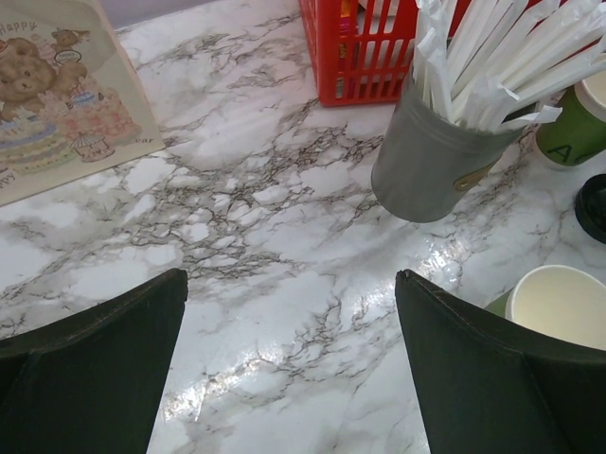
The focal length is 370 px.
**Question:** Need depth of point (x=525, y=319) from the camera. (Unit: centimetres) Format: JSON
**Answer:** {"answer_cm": 29.2}

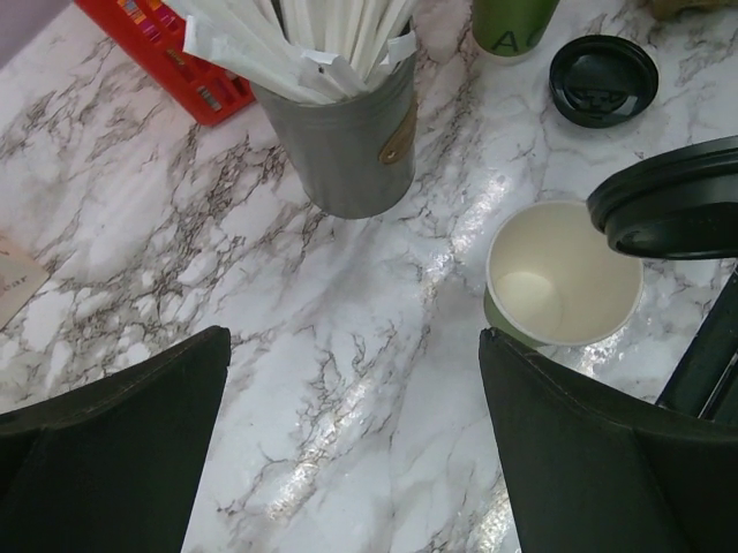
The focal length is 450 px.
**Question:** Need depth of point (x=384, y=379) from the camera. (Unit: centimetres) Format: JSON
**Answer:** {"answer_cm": 36.1}

